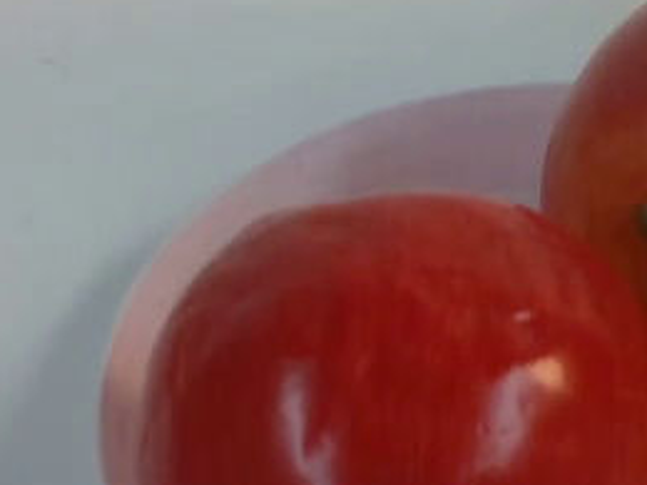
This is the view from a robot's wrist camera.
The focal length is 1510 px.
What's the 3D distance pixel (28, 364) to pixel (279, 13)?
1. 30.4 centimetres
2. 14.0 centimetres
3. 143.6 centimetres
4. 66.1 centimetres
2
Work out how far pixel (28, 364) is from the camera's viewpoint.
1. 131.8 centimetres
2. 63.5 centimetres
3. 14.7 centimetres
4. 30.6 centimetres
4
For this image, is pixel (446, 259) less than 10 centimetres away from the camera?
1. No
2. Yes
1
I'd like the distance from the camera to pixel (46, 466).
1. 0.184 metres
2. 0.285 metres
2
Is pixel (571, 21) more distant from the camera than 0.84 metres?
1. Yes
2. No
2
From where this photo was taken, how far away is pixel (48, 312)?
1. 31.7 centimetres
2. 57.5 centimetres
1
